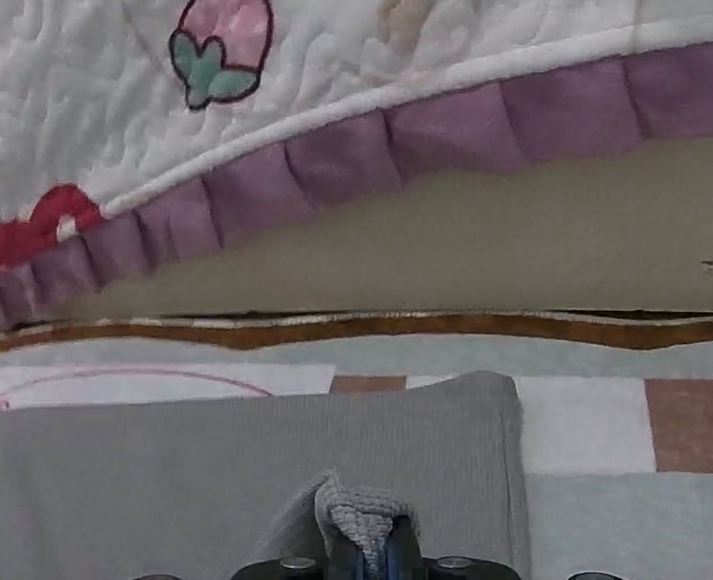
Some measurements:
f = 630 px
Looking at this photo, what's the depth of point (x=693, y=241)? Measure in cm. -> approximately 34.0 centimeters
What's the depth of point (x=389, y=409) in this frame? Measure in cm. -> approximately 35.6 centimeters
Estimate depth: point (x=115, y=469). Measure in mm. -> approximately 361 millimeters
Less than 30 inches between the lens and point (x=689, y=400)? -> yes
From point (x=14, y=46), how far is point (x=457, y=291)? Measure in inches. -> approximately 12.8 inches
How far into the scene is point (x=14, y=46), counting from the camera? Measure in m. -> approximately 0.347 meters
